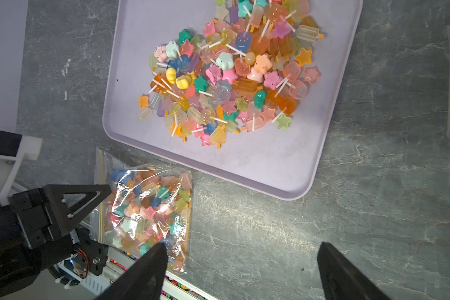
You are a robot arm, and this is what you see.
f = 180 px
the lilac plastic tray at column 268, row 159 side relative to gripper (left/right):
right
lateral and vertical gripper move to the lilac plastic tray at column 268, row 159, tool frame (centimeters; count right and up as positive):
(4, -3)
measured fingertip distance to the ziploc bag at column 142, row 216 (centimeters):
29
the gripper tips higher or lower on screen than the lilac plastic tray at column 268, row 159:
lower
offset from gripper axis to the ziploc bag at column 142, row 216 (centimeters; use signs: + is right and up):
(-18, -15)
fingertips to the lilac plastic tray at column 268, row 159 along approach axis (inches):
7
